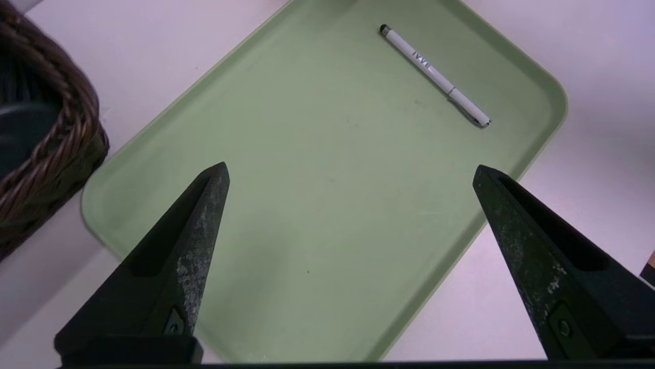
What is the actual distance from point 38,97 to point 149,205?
0.103 m

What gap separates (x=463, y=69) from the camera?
1.055 feet

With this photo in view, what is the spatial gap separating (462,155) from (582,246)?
0.233 m

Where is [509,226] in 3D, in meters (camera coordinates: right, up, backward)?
(0.056, -0.012, -0.100)

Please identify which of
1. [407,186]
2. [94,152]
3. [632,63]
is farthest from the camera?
[632,63]

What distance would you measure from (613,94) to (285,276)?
0.369 metres

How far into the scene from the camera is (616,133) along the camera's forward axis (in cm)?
32.2

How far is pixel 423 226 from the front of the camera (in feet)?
0.942

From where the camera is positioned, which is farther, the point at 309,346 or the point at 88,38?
the point at 88,38

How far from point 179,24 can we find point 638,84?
0.465 meters

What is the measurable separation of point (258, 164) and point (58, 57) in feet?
0.485

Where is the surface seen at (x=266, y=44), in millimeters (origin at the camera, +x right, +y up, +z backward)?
(-58, 135, -313)

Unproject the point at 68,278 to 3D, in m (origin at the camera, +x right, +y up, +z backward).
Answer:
(-0.206, -0.073, -0.260)

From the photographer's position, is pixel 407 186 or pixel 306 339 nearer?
pixel 306 339

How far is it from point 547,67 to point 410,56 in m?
0.146

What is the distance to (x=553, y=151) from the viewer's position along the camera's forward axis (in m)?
0.313

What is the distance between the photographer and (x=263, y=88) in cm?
30.3

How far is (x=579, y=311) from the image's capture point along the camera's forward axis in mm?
72

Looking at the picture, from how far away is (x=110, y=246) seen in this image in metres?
0.262

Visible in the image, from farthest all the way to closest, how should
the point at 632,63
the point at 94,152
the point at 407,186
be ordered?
1. the point at 632,63
2. the point at 407,186
3. the point at 94,152

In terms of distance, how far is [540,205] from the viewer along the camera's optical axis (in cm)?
9.5

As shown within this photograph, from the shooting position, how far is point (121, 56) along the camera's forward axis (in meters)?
0.304
